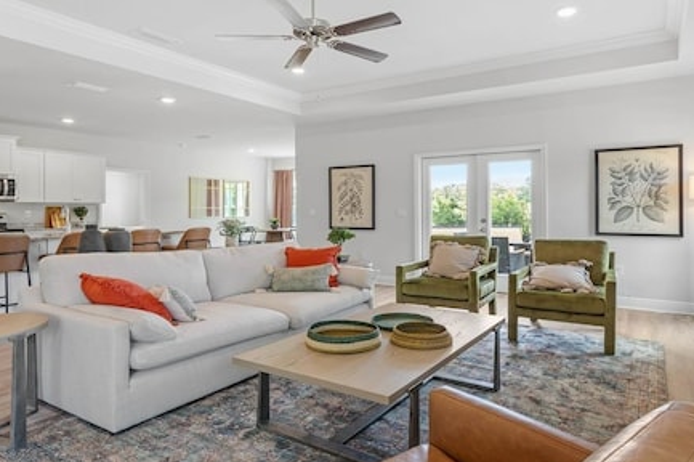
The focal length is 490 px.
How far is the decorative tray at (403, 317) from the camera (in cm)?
297.7
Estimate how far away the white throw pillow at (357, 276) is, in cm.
426.2
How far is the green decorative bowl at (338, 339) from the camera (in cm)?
245.5
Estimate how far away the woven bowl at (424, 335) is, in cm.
246.5
